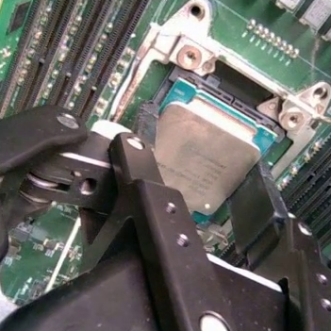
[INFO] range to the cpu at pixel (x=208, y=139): 13.8 cm
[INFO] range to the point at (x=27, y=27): 12.7 cm
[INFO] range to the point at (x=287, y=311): 8.5 cm
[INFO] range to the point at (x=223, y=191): 15.5 cm
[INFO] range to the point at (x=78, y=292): 6.3 cm
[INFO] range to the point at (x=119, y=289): 6.7 cm
